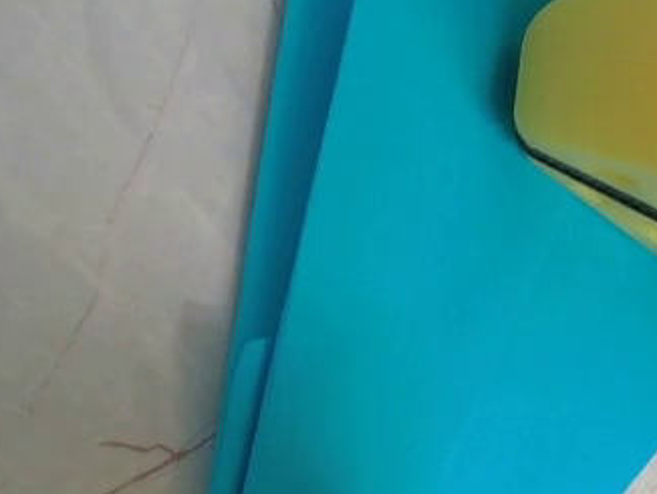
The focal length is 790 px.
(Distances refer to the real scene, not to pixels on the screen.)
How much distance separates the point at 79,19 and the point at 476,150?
0.047 meters

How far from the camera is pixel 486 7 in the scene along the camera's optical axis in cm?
9.3

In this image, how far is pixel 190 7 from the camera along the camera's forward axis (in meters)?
0.074

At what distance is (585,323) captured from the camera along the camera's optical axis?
111 millimetres

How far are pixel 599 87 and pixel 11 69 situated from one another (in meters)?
0.055

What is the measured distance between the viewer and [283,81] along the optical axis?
7.9 cm

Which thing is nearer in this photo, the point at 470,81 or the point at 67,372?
the point at 67,372

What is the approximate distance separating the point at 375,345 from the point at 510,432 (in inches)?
1.11

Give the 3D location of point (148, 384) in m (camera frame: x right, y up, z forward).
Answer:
(-0.017, -0.013, 0.074)

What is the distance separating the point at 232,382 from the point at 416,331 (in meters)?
0.024

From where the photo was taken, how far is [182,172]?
74 mm

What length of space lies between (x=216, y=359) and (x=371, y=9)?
39 mm

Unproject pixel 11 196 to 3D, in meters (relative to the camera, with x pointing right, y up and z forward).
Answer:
(-0.026, 0.004, 0.065)

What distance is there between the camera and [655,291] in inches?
4.72

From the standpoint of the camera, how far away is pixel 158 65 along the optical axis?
72 mm

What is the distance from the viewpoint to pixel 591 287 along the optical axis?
0.363 ft

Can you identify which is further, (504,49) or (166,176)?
(504,49)

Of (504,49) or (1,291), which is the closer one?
(1,291)

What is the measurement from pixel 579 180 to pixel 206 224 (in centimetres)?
4.6

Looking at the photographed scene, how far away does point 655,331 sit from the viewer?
0.399 feet

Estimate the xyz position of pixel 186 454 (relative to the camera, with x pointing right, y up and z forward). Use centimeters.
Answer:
(-1.4, -2.0, 7.7)
